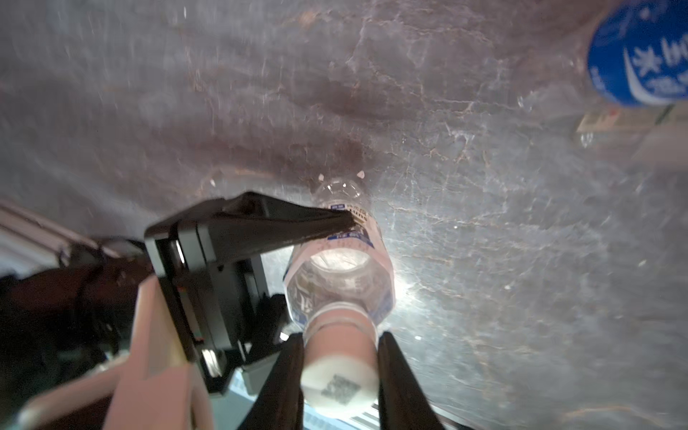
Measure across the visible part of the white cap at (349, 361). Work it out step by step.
Physical size ≈ 2.5 cm
Edge pixels: (304, 364), (376, 360)
Apparent size = √((376 - 304)² + (364 - 360)²) = 72 px
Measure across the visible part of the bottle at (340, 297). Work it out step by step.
Physical size ≈ 5.7 cm
Edge pixels: (287, 305), (393, 291)
Apparent size = √((393 - 287)² + (305 - 291)²) = 107 px
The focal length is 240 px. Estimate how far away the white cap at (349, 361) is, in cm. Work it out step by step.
Distance from the camera = focal length · physical size / apparent size = 240 · 2.5 / 72 = 8.3 cm
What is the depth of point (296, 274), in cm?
12.6
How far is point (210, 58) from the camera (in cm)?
28.1
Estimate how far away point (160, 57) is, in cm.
28.7
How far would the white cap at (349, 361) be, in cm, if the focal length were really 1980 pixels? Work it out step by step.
Distance from the camera = focal length · physical size / apparent size = 1980 · 2.5 / 72 = 68.8 cm
